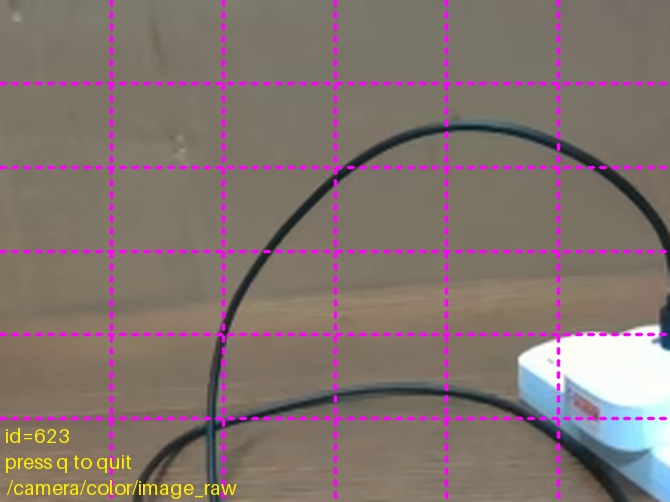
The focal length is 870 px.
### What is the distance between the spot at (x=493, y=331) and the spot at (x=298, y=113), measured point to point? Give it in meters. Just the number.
0.197

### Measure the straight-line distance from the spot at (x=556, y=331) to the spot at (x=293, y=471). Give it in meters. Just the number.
0.205

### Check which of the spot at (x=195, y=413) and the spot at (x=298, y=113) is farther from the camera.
spot at (x=298, y=113)

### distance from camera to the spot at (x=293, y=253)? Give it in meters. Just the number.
0.637

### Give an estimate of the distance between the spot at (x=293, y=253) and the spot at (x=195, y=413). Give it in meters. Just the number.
0.176

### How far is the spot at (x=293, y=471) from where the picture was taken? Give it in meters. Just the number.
0.434

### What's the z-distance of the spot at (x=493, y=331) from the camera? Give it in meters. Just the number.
0.558

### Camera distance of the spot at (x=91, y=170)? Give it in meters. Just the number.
0.630

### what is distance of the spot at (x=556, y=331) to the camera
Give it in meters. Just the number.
0.549

